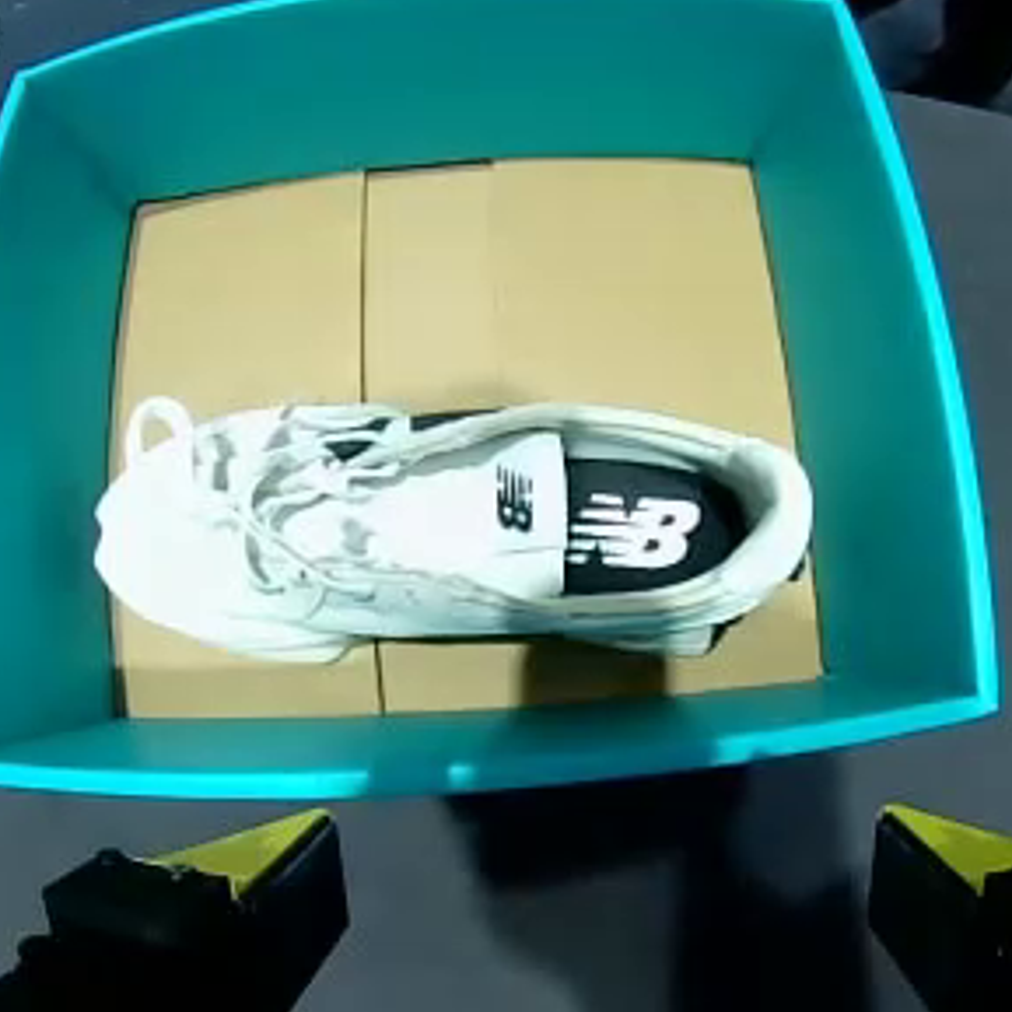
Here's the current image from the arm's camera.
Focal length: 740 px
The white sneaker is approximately 3.0 inches in width.
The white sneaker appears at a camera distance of 9.4 inches.
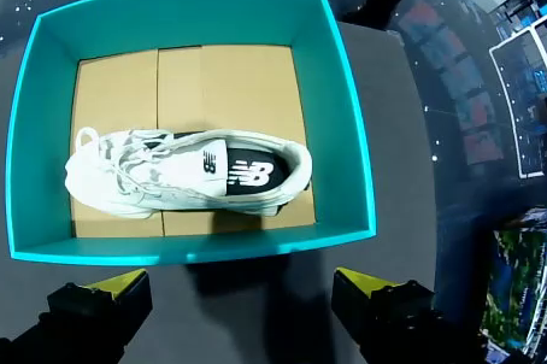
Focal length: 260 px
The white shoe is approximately 2.9 inches in width.
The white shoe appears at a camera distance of 9.5 inches.
